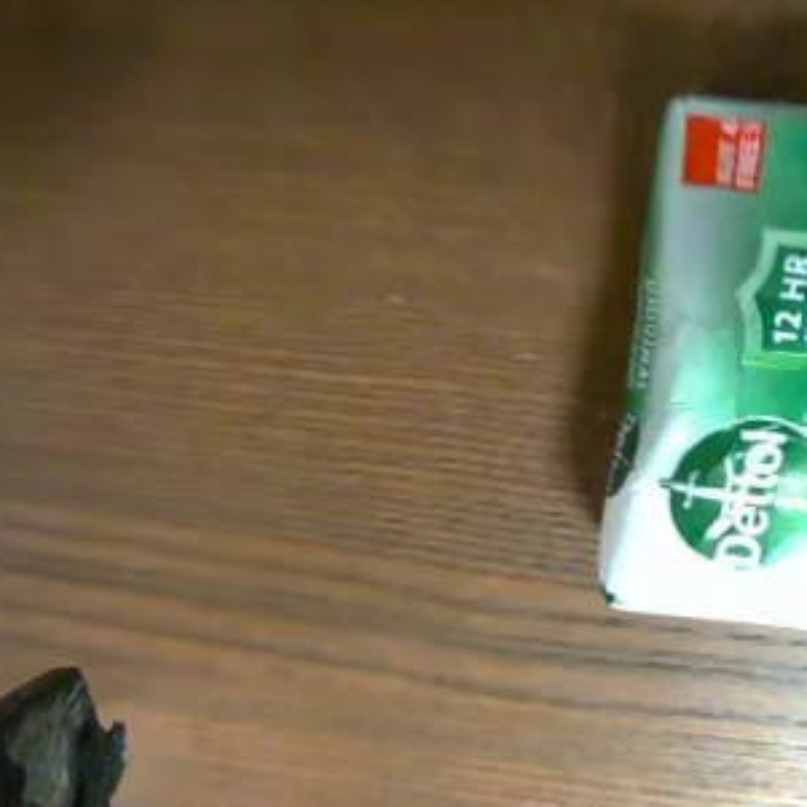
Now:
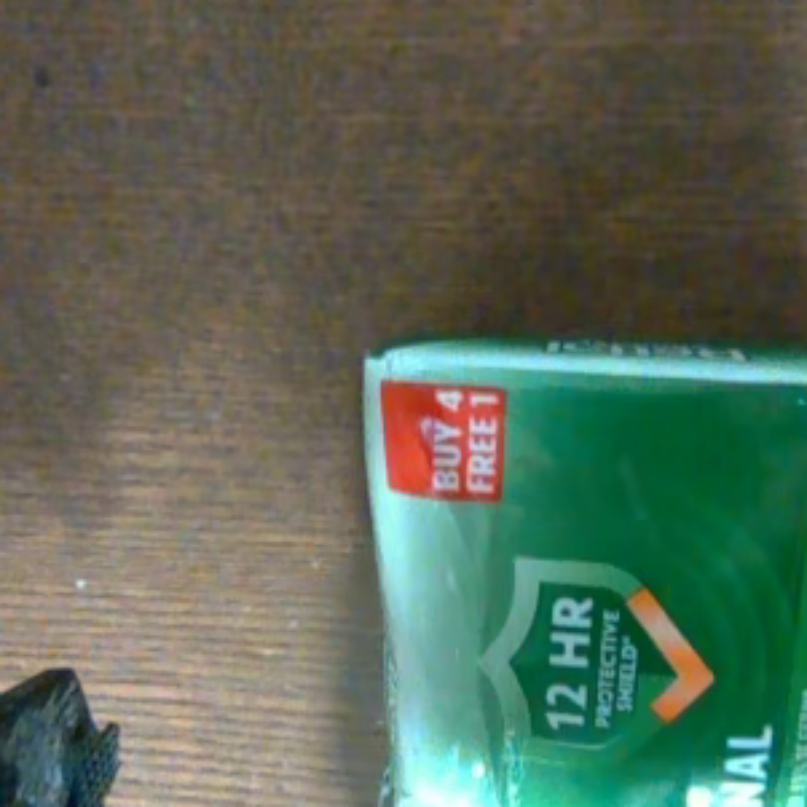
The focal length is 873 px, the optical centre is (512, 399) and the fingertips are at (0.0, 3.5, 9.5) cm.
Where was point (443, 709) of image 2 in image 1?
[705, 328]
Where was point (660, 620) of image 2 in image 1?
out of view
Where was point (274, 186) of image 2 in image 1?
[581, 22]
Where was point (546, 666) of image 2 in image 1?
[777, 299]
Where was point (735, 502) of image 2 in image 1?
out of view
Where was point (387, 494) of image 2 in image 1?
[678, 186]
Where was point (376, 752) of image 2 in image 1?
[598, 434]
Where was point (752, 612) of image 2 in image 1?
out of view
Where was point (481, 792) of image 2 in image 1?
[722, 389]
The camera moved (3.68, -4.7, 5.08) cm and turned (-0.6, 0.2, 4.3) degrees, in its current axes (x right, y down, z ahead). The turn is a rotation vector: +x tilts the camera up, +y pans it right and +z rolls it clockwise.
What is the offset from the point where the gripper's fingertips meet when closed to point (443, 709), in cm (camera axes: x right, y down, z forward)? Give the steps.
Match in image 1: (705, 328)
Lens distortion: small
Without the rotation = (705, 328) rotated by (0.6, -0.2, -4.3) degrees = (696, 305)
Shift in y = 305 - 709 = -404 px
Pixels from centre = 305 - 399 = -94 px
Depth = (focal length * move down - pixels from centre * move ahead) / shift = (873 * (-4.7) - (-94) * 5.08) / (-404) = (-4103.1 - (-477.52)) / (-404) = -3625.58 / (-404) = 9.0 cm
Right of the camera = (x - centre x) * depth / focal length = (443 - 512) * 9.0 / 873 = -0.7 cm
Down from the camera = (y - centre y) * depth / focal length = (709 - 399) * 9.0 / 873 = 3.2 cm
From the fingertips = (right, down, depth) - fingertips = (-0.7, 3.2, 9.0) - (0.0, 3.5, 9.5) = (-0.7, -0.3, -0.5) cm
Would the fingertips close on that exact spot? yes
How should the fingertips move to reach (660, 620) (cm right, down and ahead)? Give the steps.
Match in image 1: out of view, so can't triangulate
Estimated depth ~ 8.6 cm
Right of the camera = (x - centre x) * depth / focal length = (660 - 512) * 8.6 / 873 = 1.5 cm
Down from the camera = (y - centre y) * depth / focal length = (620 - 399) * 8.6 / 873 = 2.2 cm
From the fingertips = (right, down, depth) - fingertips = (1.5, 2.2, 8.6) - (0.0, 3.5, 9.5) = (1.5, -1.3, -0.9) cm
Would the fingertips close on that exact spot? maybe
